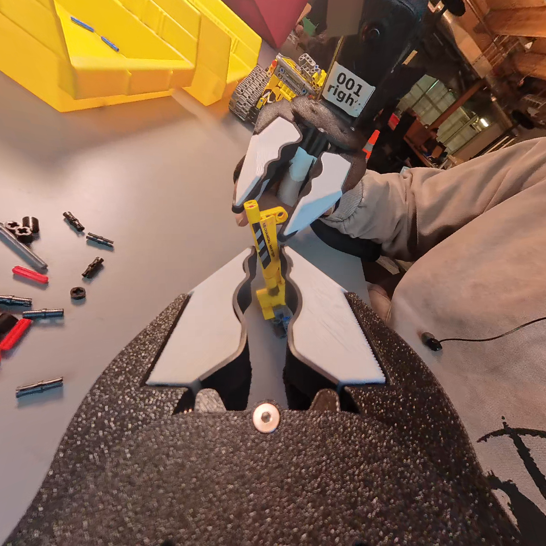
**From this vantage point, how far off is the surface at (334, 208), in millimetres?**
Roughly 330 millimetres from the viewpoint.

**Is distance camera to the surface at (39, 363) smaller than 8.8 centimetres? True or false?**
false

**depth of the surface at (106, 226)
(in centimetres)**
Roughly 17.9 centimetres.

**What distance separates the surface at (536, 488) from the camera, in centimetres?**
About 15.8 centimetres from the camera.

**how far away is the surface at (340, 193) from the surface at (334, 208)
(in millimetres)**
Around 174 millimetres, point to point.

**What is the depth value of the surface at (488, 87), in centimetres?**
471.9 centimetres from the camera.

